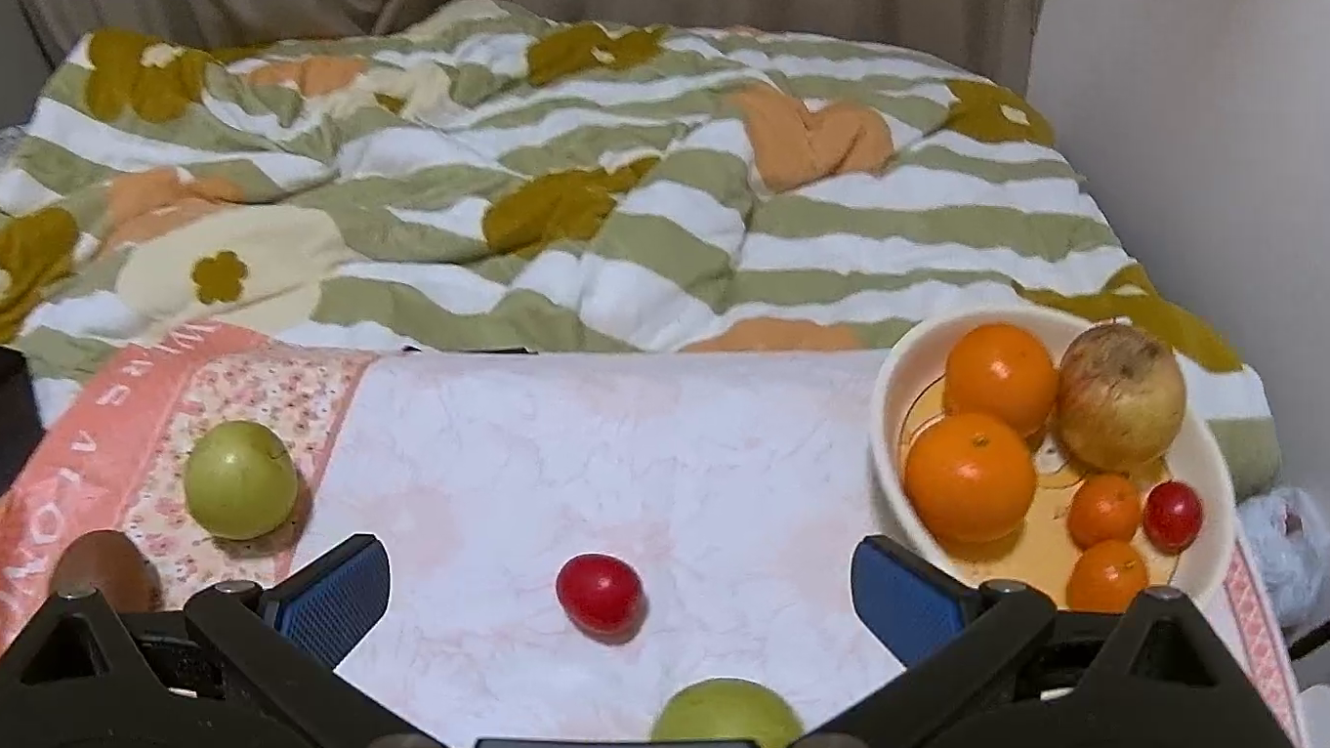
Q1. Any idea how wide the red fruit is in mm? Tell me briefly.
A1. roughly 38 millimeters

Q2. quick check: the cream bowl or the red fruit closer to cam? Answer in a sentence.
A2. That's the red fruit.

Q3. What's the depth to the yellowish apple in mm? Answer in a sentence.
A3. It's roughly 272 millimeters from the lens.

